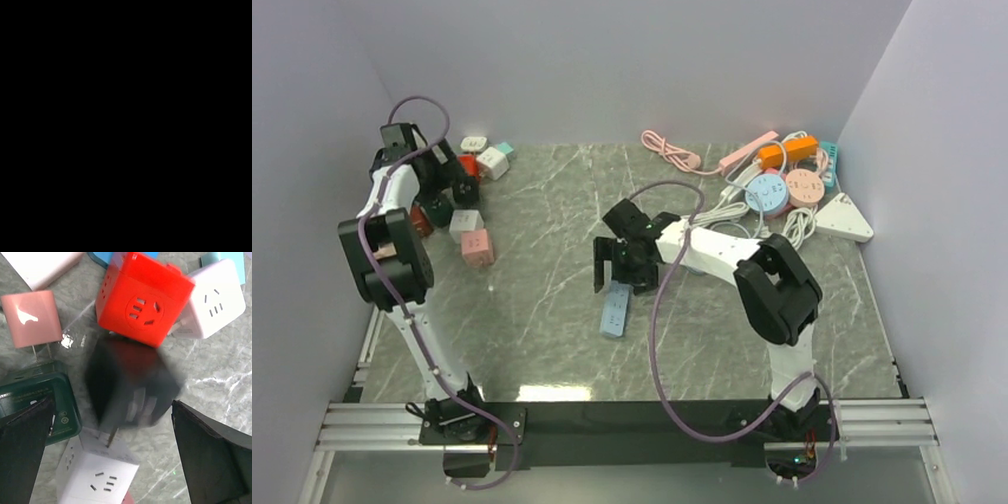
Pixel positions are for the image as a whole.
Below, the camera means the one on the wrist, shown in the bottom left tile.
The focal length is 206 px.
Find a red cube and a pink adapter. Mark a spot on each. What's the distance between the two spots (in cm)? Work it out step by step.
Red cube: at (145, 296), depth ≈ 15.3 cm
Pink adapter: at (32, 317), depth ≈ 16.4 cm
Offset in the image plane ≈ 9.0 cm
Depth offset = 16.4 − 15.3 = 1.1 cm
Straight-line distance = √(offset in the image plane² + depth offset²) = √(9.0² + 1.1²) = 9.1 cm
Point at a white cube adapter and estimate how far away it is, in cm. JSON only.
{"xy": [98, 475], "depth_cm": 18.1}
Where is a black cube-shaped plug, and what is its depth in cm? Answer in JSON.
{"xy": [129, 383], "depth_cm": 13.5}
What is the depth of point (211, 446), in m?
0.084
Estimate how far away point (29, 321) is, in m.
0.164
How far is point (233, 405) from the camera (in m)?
0.302
